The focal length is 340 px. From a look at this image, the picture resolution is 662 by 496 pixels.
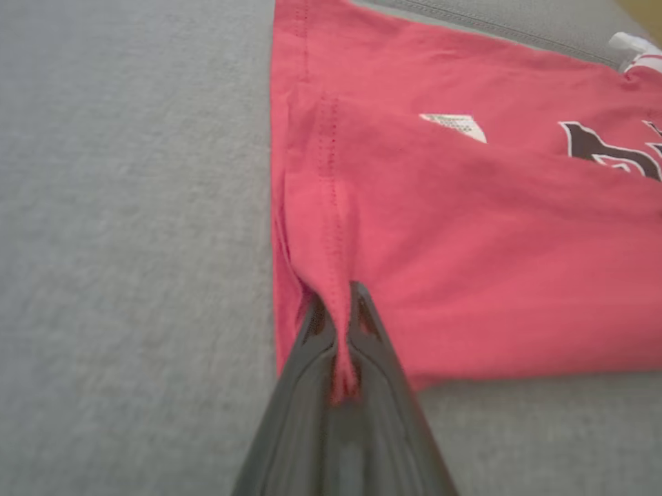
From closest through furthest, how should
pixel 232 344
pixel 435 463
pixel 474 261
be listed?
pixel 435 463, pixel 232 344, pixel 474 261

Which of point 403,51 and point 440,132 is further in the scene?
point 403,51

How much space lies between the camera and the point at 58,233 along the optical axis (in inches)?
4.11

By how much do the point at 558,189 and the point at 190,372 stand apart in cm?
14.8

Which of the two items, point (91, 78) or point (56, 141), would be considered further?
point (91, 78)

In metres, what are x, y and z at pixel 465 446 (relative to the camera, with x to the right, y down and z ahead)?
(0.036, 0.054, 0.087)

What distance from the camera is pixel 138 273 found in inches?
3.95

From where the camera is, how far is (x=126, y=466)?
7.6cm

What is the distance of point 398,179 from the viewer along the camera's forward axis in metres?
0.127

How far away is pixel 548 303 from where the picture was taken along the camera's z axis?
10.7 centimetres

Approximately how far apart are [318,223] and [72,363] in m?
0.077

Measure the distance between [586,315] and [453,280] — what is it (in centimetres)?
4.4

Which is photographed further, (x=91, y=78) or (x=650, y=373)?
(x=91, y=78)

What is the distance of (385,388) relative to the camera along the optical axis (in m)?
0.066

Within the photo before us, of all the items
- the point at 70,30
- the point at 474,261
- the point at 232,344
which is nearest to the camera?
the point at 232,344

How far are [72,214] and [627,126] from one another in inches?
10.70

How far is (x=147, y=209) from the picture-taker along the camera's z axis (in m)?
0.113

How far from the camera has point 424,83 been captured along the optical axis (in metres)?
0.182

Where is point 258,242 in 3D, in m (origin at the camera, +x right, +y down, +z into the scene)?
(-0.024, -0.002, 0.112)

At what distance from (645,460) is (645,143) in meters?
0.167

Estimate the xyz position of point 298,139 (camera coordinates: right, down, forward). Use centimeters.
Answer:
(-1.3, -4.3, 13.5)

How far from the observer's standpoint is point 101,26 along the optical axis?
0.591 feet

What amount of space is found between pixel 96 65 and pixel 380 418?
191 mm
